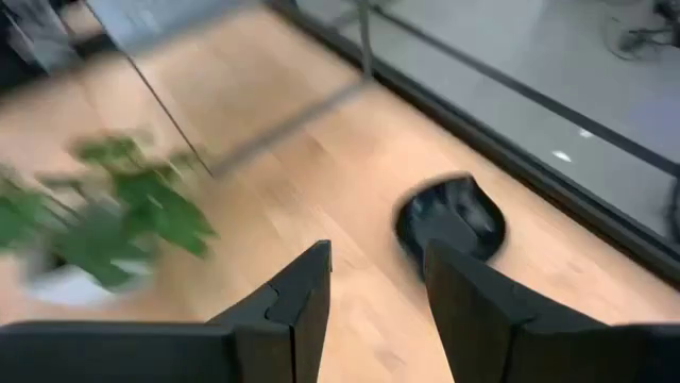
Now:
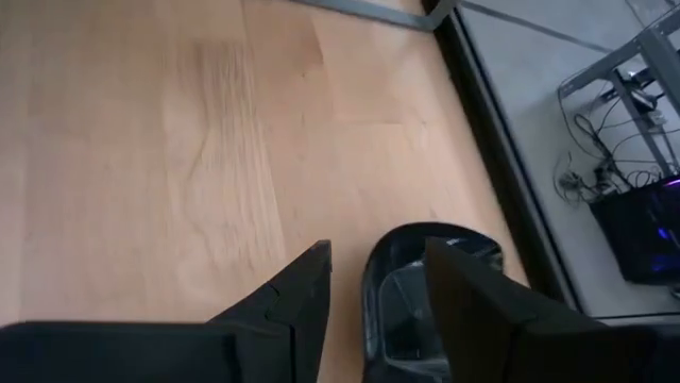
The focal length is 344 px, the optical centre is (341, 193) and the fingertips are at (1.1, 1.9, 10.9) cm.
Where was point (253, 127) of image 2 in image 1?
[310, 202]
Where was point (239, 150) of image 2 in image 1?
[310, 215]
